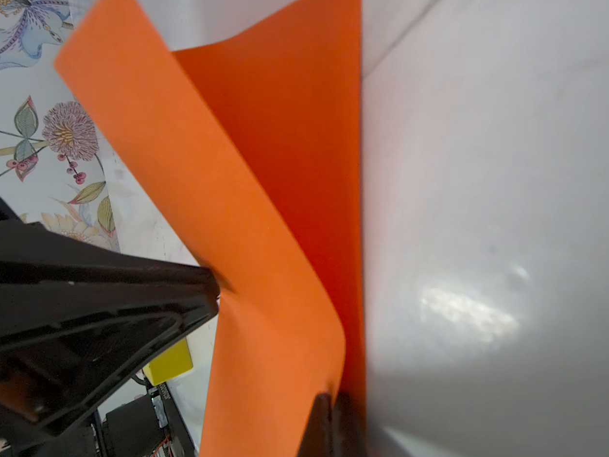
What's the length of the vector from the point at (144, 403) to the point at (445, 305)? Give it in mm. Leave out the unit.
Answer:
466
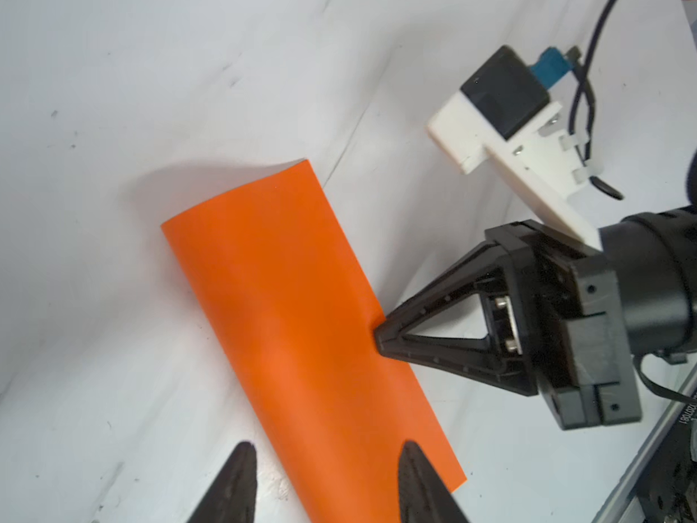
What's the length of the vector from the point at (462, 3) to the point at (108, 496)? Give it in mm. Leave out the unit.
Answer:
340
